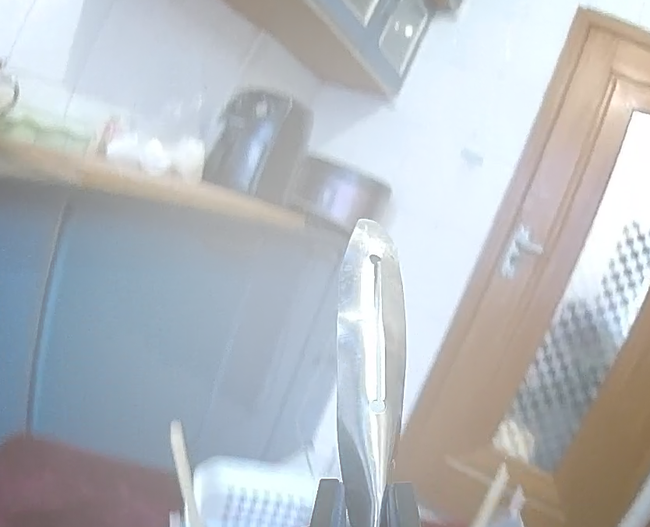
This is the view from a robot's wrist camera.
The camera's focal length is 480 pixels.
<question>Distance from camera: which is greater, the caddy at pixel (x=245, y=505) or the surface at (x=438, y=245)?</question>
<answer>The surface at (x=438, y=245)</answer>
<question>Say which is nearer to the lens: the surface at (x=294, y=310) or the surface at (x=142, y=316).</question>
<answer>The surface at (x=142, y=316)</answer>
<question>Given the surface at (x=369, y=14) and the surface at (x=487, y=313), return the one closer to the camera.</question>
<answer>The surface at (x=369, y=14)</answer>
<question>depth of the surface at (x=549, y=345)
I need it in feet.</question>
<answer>4.7 ft</answer>
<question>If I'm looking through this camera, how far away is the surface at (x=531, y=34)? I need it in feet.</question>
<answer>4.9 ft</answer>
